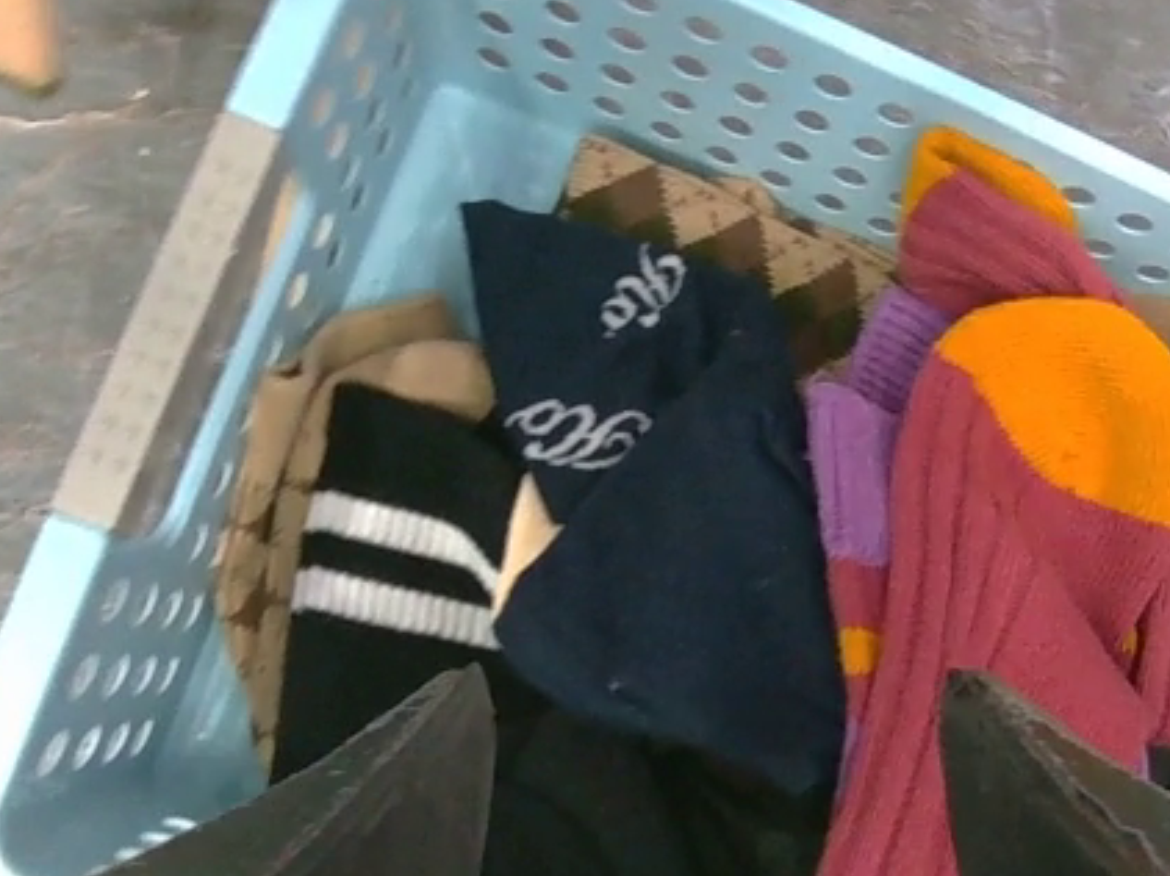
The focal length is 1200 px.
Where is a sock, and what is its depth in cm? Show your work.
Position in the image: (608, 311)
Opposite edges: (495, 375), (705, 263)
Span in the image = √((705 - 495)² + (375 - 263)²) = 238 px
True span ≈ 5.8 cm
Distance = focal length · true span / span in the image = 1200 · 5.8 / 238 = 29.2 cm
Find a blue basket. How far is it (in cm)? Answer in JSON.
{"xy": [486, 26], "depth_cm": 27.5}
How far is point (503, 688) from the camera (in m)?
0.265
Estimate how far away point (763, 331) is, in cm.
27.4
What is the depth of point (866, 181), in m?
0.286
